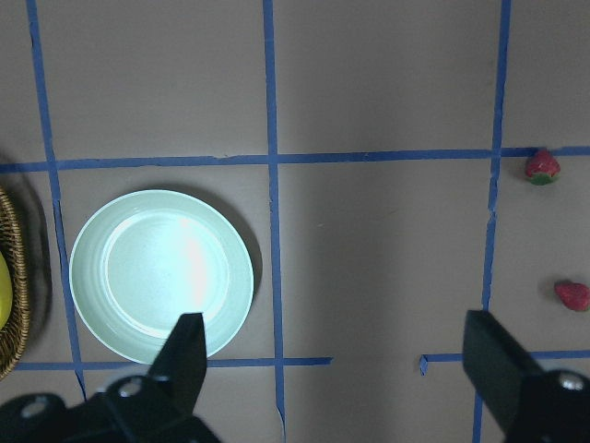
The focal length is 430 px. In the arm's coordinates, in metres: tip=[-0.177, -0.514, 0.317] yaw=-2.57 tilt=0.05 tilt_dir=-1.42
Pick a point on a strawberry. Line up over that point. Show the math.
Strawberry: pixel (574, 294)
Spot straight below the gripper: (314, 208)
Offset right in the picture ≈ 0.282 m
Offset up in the picture ≈ -0.096 m
Picture right, in the arm's axes = (cos(yaw), sin(yaw)) = (cos(-2.57), sin(-2.57)) = (-0.841, -0.541)
Picture up, in the arm's axes = (-sin(yaw), cos(yaw)) = (0.541, -0.841)
Move = offset right × picture right + offset up × picture up = 0.282 × (-0.841, -0.541) + (-0.096) × (0.541, -0.841) = (-0.289, -0.072) m
Goal = tip + move = (-0.177, -0.514) + (-0.289, -0.072) = (-0.466, -0.586) m
Distance to move = √((-0.289)² + (-0.072)²) = 0.298 m
Lined up before the move (within 0.02 m)? 0.298 ≥ 0.02, so no
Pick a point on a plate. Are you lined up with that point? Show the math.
Plate: pixel (157, 256)
Spot straight below the gripper: (314, 208)
Offset right in the picture ≈ -0.174 m
Offset up in the picture ≈ -0.051 m
Picture right, in the arm's axes = (cos(yaw), sin(yaw)) = (cos(-2.57), sin(-2.57)) = (-0.841, -0.541)
Picture up, in the arm's axes = (-sin(yaw), cos(yaw)) = (0.541, -0.841)
Move = offset right × picture right + offset up × picture up = -0.174 × (-0.841, -0.541) + (-0.051) × (0.541, -0.841) = (0.119, 0.137) m
Goal = tip + move = (-0.177, -0.514) + (0.119, 0.137) = (-0.058, -0.377) m
Distance to move = √(0.119² + 0.137²) = 0.181 m
Lined up (within 0.02 m)? 0.181 ≥ 0.02, so no
